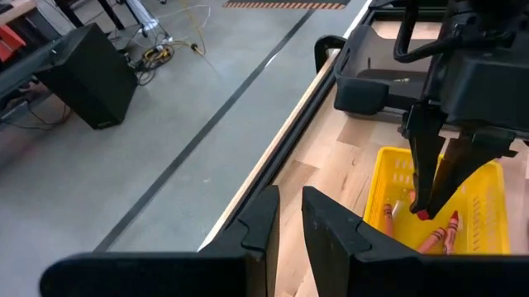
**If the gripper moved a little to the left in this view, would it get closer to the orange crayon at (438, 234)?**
no

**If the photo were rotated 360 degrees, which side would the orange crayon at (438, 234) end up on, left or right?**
right

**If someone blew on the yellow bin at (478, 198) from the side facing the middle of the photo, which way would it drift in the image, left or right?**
right

